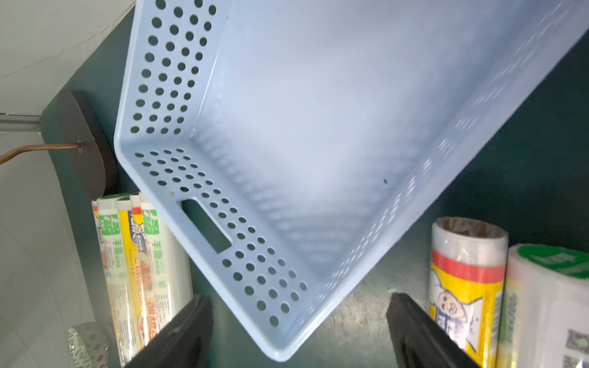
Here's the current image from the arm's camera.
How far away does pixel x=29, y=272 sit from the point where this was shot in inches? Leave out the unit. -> 20.8
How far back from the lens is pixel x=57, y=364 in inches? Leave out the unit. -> 21.3
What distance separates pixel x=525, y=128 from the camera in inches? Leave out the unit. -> 5.9
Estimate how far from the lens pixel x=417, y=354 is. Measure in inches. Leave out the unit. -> 3.1
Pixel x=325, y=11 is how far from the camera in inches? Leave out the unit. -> 7.7
